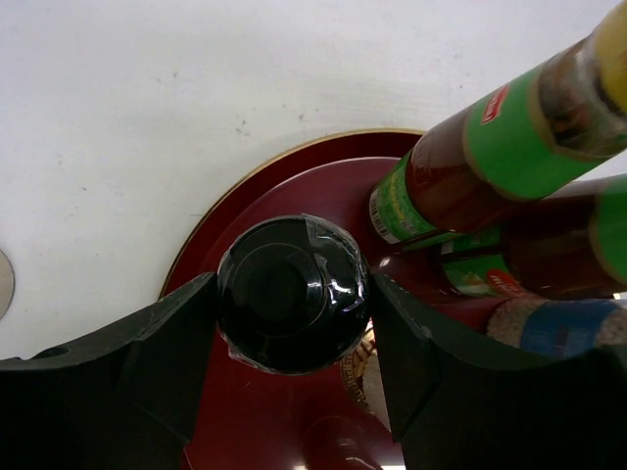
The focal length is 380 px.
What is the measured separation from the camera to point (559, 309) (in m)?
0.200

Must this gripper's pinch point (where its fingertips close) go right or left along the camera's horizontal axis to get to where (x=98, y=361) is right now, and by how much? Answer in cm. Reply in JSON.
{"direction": "left", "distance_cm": 3.2}

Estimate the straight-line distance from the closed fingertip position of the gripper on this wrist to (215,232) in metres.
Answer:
0.108

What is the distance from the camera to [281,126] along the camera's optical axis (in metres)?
0.267

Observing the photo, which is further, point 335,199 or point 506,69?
point 506,69

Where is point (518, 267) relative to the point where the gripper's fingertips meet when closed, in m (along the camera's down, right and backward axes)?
(-0.004, 0.101, -0.022)

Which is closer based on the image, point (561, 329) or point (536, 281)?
point (536, 281)

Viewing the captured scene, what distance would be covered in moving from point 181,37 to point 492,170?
23.8 centimetres

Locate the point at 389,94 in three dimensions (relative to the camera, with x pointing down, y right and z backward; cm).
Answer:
(-10.7, 6.1, -27.8)

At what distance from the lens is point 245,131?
26.4 centimetres

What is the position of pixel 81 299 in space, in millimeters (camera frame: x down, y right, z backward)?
(37, -143, -240)

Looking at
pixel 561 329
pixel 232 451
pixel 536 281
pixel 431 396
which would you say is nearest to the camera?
pixel 431 396

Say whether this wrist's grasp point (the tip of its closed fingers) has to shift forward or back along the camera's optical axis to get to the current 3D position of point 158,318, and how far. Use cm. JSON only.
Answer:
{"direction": "back", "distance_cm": 5.2}

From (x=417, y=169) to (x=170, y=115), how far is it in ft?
0.584

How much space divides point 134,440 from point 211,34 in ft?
0.890

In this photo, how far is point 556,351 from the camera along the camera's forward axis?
0.189m

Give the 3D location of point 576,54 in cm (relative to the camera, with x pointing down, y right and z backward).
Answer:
(-4.7, 6.8, -9.5)

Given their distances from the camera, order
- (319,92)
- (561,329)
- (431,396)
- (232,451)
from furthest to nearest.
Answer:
1. (319,92)
2. (232,451)
3. (561,329)
4. (431,396)

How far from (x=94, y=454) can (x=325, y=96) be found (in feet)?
0.836

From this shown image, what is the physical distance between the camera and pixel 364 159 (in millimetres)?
260

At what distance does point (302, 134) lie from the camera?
268 mm

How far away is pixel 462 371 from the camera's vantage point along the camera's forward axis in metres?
0.062

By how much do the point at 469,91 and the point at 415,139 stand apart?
77 mm

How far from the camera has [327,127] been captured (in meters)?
0.270

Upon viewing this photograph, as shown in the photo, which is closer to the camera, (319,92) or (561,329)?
(561,329)

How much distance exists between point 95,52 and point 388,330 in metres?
0.274

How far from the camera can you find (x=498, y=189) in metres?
0.133
